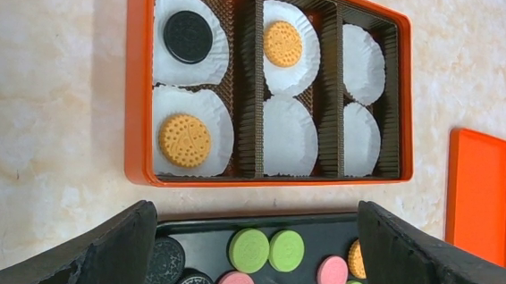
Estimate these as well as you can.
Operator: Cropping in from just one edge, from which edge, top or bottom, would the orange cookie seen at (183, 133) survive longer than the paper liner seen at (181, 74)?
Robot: Top.
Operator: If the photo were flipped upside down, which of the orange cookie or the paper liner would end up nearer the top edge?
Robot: The orange cookie.
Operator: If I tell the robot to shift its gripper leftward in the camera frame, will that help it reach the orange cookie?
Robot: Yes.
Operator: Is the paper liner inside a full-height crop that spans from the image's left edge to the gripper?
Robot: Yes.
